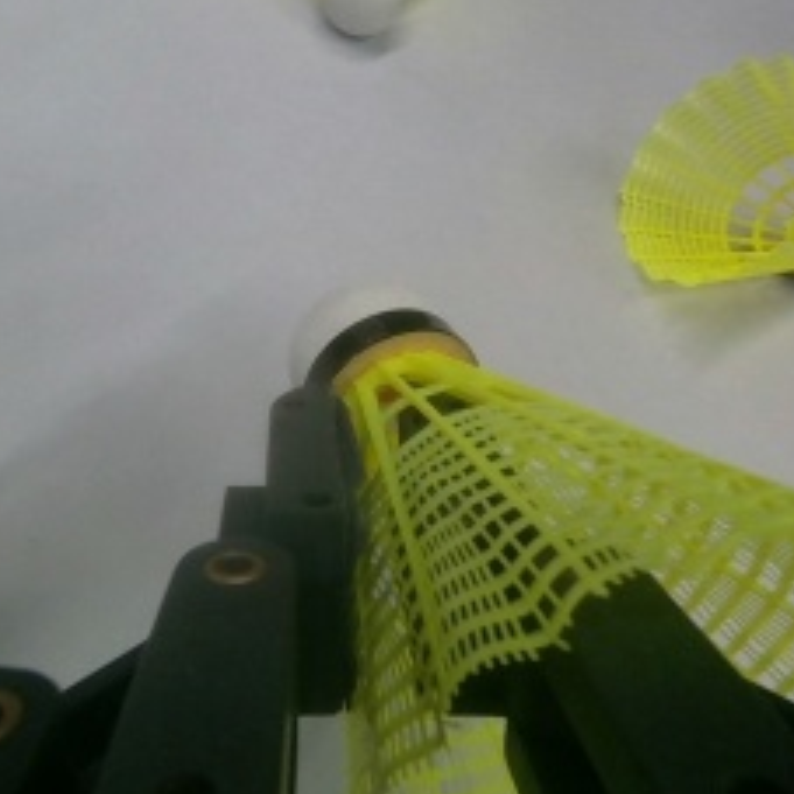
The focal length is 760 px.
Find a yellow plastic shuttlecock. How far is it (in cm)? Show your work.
Pixel: (743, 208)
Edge pixels: (742, 59), (752, 276)
Apparent size = √((752 - 742)² + (276 - 59)²) = 217 px
Real size ≈ 6.2 cm
Distance from the camera = focal length × real size / apparent size = 760 × 6.2 / 217 = 21.7 cm
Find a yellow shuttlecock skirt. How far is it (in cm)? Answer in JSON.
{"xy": [533, 498], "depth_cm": 7.8}
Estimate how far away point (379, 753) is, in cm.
7.5
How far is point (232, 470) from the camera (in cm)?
16.3
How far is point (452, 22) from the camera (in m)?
0.27
